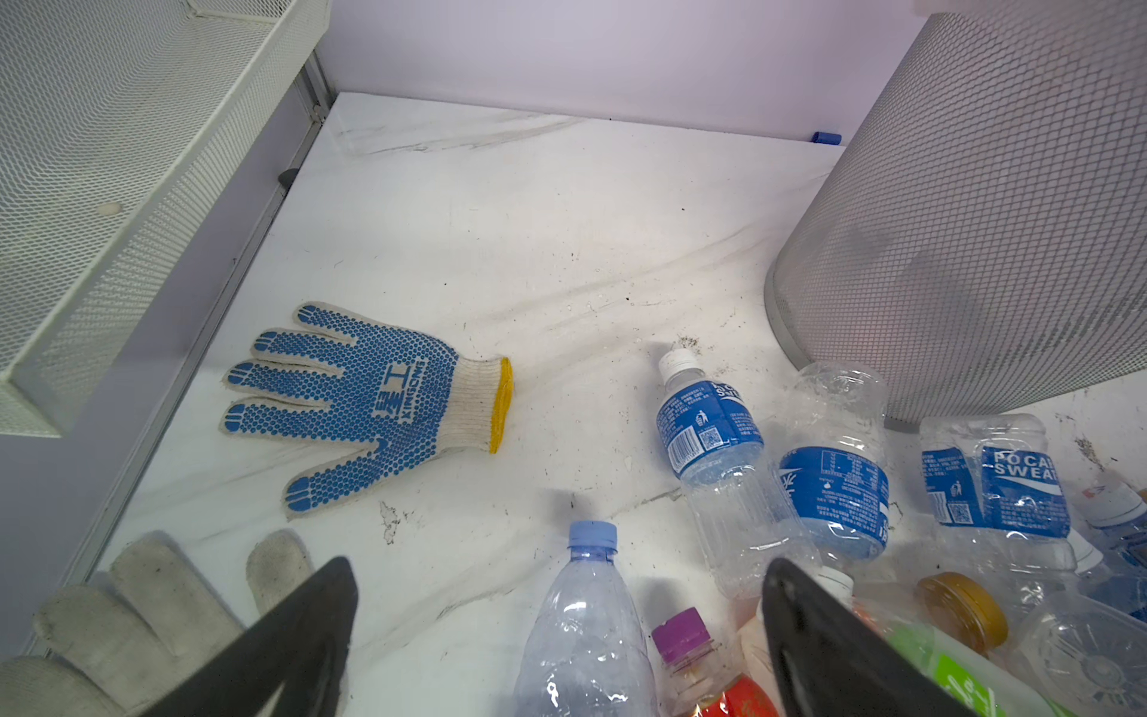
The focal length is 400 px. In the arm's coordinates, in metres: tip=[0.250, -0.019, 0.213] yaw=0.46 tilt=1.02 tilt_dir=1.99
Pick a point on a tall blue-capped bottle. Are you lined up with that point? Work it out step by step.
Tall blue-capped bottle: pixel (583, 626)
Spot straight below the gripper: (537, 608)
Error right in the image ~ 0.024 m
Error up in the image ~ -0.010 m
Image right, in the arm's axes = (cos(yaw), sin(yaw)) = (cos(0.46), sin(0.46)) = (0.896, 0.444)
Image up, in the arm's axes = (-sin(yaw), cos(yaw)) = (-0.444, 0.896)
Move = error right * image right + error up * image up = 0.024 * (0.896, 0.444) + (-0.010) * (-0.444, 0.896) = (0.026, 0.002) m
New position = tip + move = (0.250, -0.019) + (0.026, 0.002) = (0.276, -0.017) m
Distance to move = sqrt(0.026**2 + 0.002**2) = 0.026 m
Lined up (within 0.02 m)? 0.026 >= 0.02, so no
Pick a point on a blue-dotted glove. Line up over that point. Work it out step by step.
Blue-dotted glove: pixel (366, 398)
Spot straight below the gripper: (537, 608)
Error right in the image ~ -0.139 m
Error up in the image ~ 0.135 m
Image right, in the arm's axes = (cos(yaw), sin(yaw)) = (cos(0.46), sin(0.46)) = (0.896, 0.444)
Image up, in the arm's axes = (-sin(yaw), cos(yaw)) = (-0.444, 0.896)
Move = error right * image right + error up * image up = -0.139 * (0.896, 0.444) + 0.135 * (-0.444, 0.896) = (-0.184, 0.059) m
New position = tip + move = (0.250, -0.019) + (-0.184, 0.059) = (0.066, 0.040) m
Distance to move = sqrt((-0.184)**2 + 0.059**2) = 0.193 m
Lined up already (within 0.02 m)? 0.193 >= 0.02, so no
